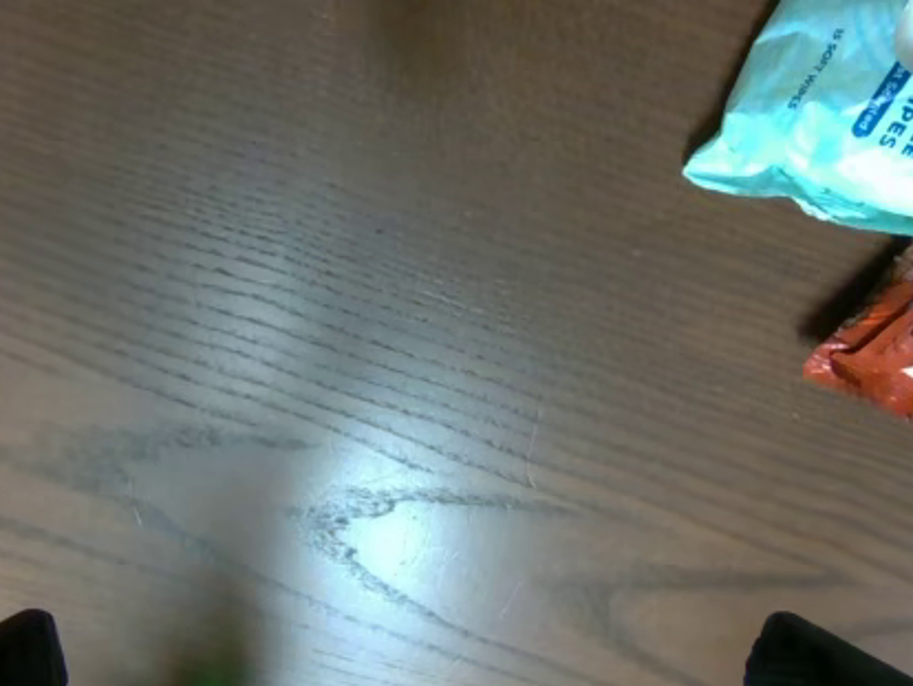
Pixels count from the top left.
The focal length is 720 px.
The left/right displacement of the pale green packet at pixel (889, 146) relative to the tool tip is 13 cm to the right.
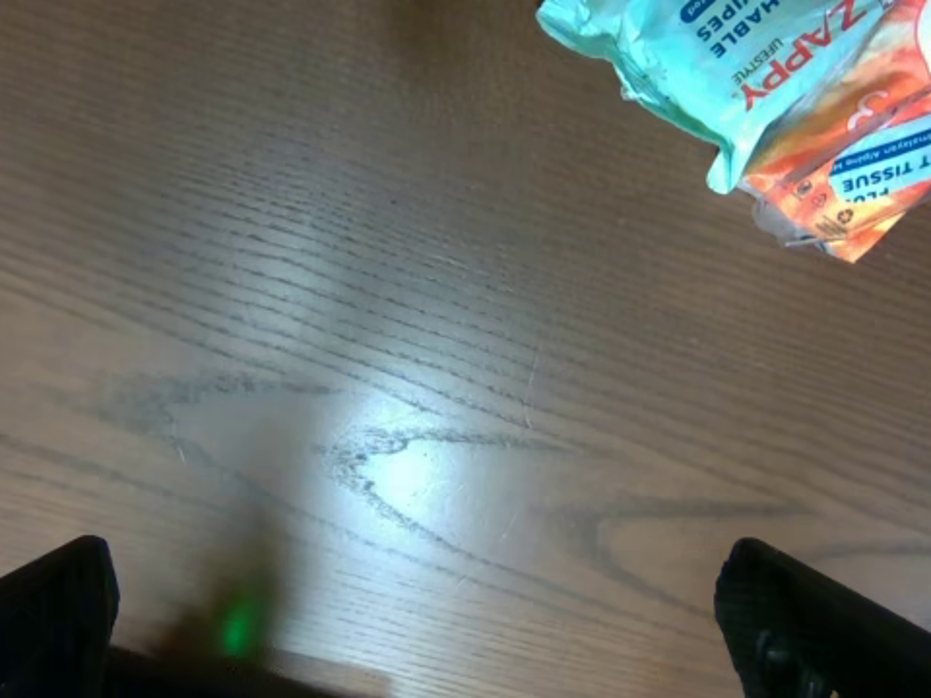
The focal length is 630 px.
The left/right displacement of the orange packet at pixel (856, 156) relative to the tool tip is 13 cm to the right.
